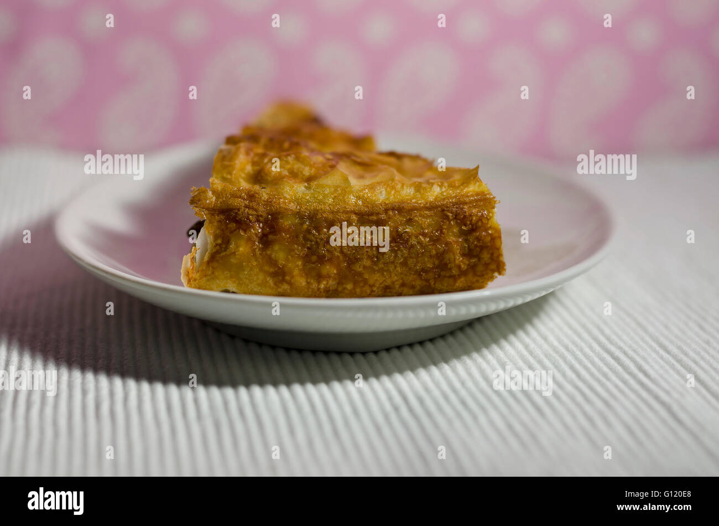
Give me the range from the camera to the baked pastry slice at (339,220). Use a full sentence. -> The distance between the lens and the baked pastry slice at (339,220) is 289 millimeters.
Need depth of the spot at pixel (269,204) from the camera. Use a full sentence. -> From the look of it, the spot at pixel (269,204) is 290 millimeters from the camera.
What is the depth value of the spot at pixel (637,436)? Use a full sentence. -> From the lens, the spot at pixel (637,436) is about 269 millimeters away.
